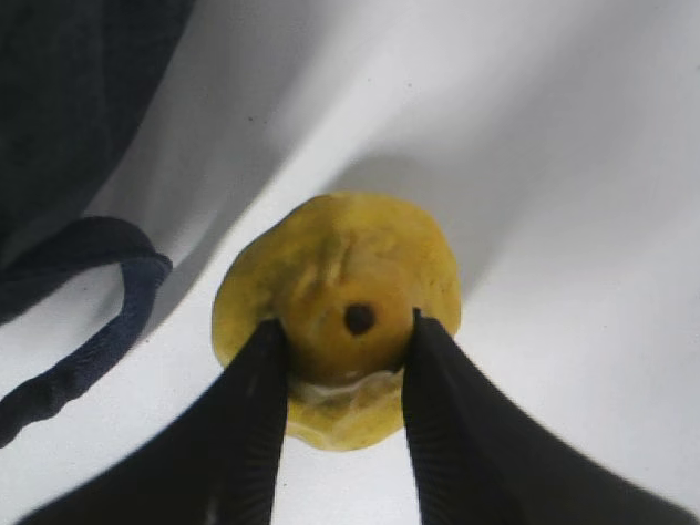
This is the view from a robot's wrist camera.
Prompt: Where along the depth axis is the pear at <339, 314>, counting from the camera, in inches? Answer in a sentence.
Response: It's about 4.4 inches away.

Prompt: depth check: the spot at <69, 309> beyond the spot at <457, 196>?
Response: Yep.

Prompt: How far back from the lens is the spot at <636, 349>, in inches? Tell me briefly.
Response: Roughly 8.0 inches.

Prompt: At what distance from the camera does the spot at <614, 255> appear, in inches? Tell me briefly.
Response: 7.8 inches from the camera.

